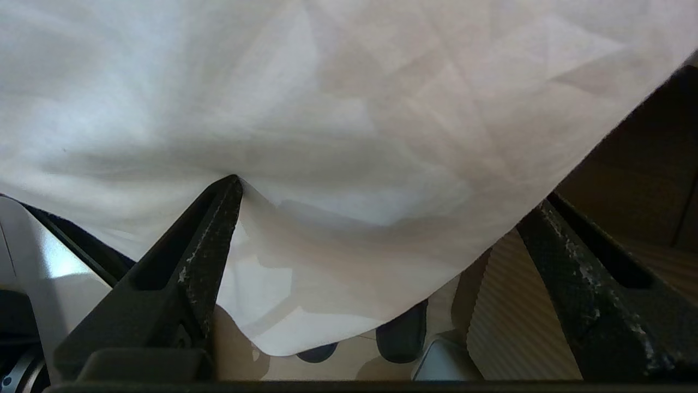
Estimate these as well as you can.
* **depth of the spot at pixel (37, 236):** 13.6 inches
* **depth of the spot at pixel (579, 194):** 23.4 inches
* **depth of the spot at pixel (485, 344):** 18.8 inches
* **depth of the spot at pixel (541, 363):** 14.7 inches
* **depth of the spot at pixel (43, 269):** 13.8 inches
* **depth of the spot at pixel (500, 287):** 18.4 inches
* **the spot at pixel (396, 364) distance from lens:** 24.1 inches
